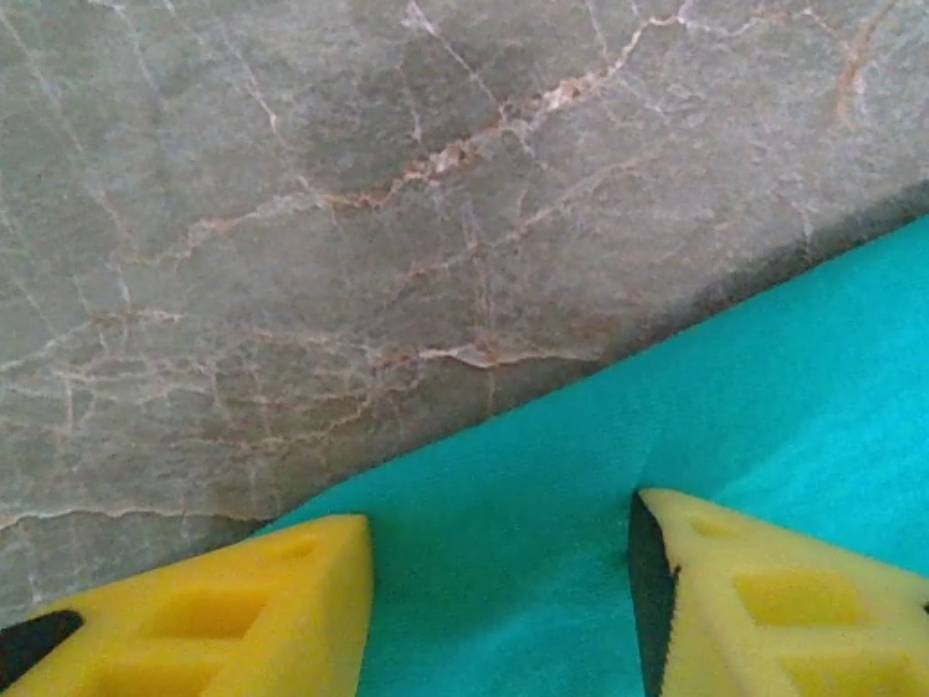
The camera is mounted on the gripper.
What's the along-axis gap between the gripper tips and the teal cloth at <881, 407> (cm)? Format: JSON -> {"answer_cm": 1.2}
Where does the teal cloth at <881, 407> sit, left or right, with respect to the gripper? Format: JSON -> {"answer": "right"}
